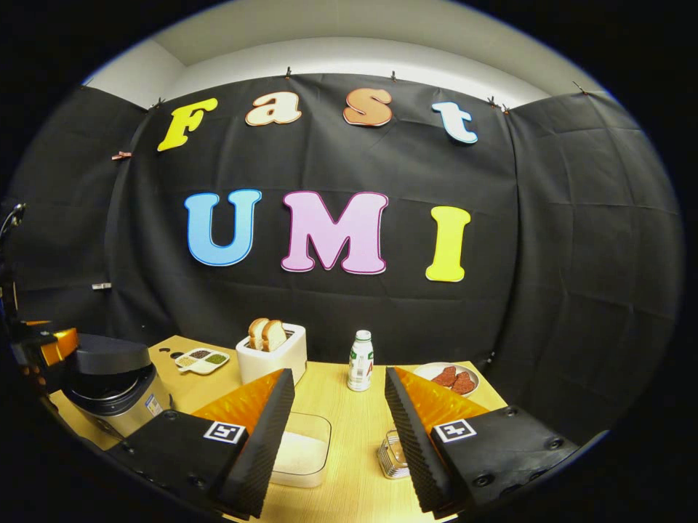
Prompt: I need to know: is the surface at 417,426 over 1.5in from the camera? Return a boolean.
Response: True

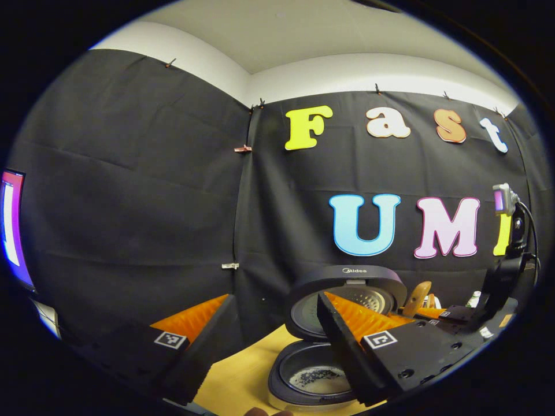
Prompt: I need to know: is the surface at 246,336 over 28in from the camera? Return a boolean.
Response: True

